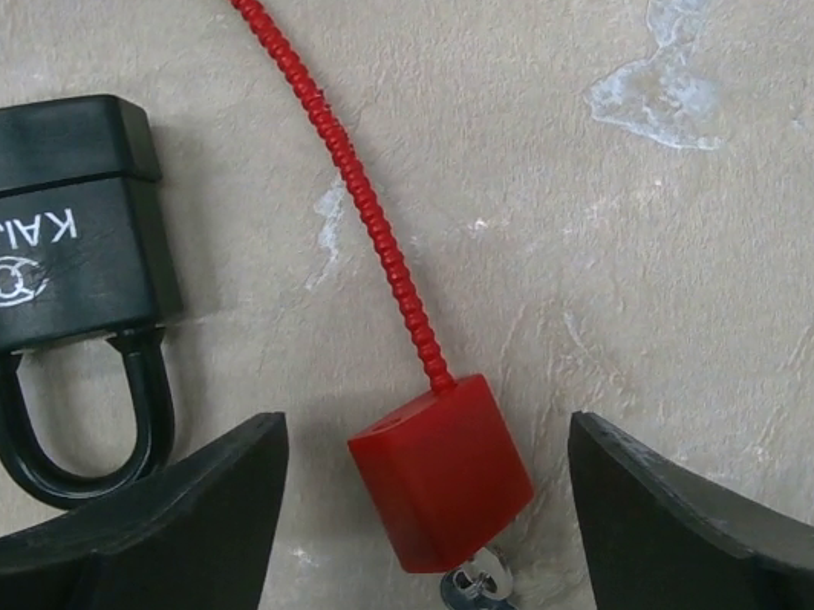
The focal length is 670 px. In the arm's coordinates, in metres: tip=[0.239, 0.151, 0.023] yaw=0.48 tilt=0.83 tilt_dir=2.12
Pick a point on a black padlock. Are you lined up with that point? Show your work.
Black padlock: pixel (8, 191)
Spot straight below the gripper: (424, 436)
Error right in the picture ≈ -0.082 m
Error up in the picture ≈ 0.052 m
Picture right, in the arm's axes = (cos(yaw), sin(yaw)) = (cos(0.48), sin(0.48)) = (0.887, 0.462)
Picture up, in the arm's axes = (-sin(yaw), cos(yaw)) = (-0.462, 0.887)
Move = error right * picture right + error up * picture up = -0.082 * (0.887, 0.462) + 0.052 * (-0.462, 0.887) = (-0.097, 0.008) m
Goal = tip + move = (0.239, 0.151) + (-0.097, 0.008) = (0.142, 0.159) m
Length of the move = sqrt((-0.097)^2 + 0.008^2) = 0.097 m
Lined up (within 0.02 m)? 0.097 >= 0.02, so no
